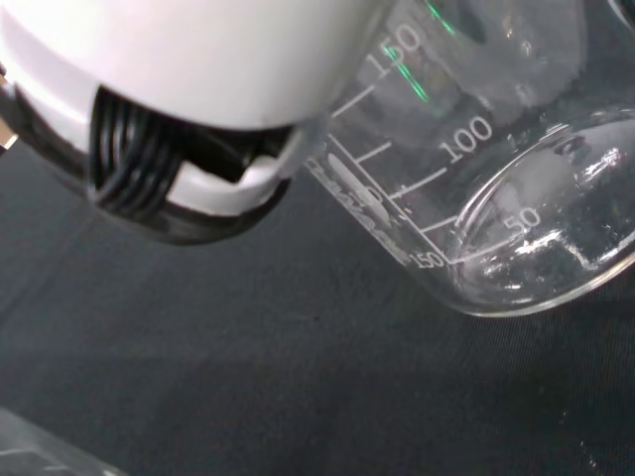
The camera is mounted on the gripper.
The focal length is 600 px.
The distance separating the point at column 25, row 216 and the dark cloth seen at column 258, row 388 is roughly thirty-one centimetres.
Seen from the camera, the point at column 82, row 289 lies at a depth of thirty-two centimetres.
The estimated depth of the dark cloth seen at column 258, row 388 from the camera is twenty centimetres.
From the camera's viewpoint, the farther of the point at column 207, row 380 and the point at column 25, row 216 is the point at column 25, row 216.
From the viewpoint of this photo, the point at column 362, row 301 is twenty centimetres away.
